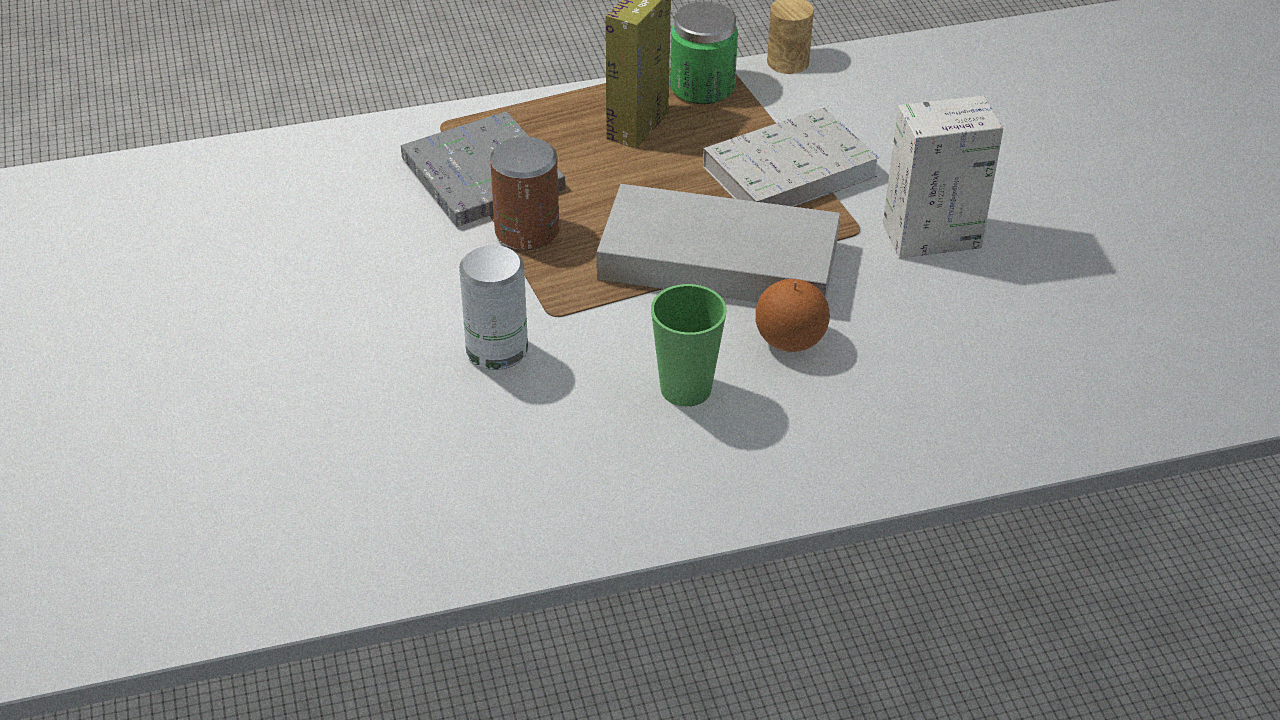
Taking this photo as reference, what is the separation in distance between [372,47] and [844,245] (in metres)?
1.652

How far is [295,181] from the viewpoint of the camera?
2.086m

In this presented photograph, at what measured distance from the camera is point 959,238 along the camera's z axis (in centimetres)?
198.8

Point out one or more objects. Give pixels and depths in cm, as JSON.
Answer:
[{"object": "book", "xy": [791, 160], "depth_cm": 207.2}]

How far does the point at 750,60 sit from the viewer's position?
89.70 inches

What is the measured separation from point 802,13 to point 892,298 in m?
0.462

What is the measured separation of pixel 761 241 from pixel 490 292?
337 mm

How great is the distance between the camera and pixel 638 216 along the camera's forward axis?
197.3 cm

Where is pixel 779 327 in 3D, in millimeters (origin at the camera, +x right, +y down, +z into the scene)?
(145, -34, 1833)

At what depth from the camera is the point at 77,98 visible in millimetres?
3271

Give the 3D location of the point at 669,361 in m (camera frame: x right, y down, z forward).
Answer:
(0.030, 0.002, 1.771)

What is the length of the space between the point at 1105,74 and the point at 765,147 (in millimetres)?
494

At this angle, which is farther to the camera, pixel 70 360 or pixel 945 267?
pixel 945 267

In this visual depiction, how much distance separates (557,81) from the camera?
10.901 ft

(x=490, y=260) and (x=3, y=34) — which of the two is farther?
(x=3, y=34)

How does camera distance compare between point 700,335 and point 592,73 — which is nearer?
point 700,335

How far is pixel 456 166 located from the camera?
2.072 meters

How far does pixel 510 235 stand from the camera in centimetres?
197.8
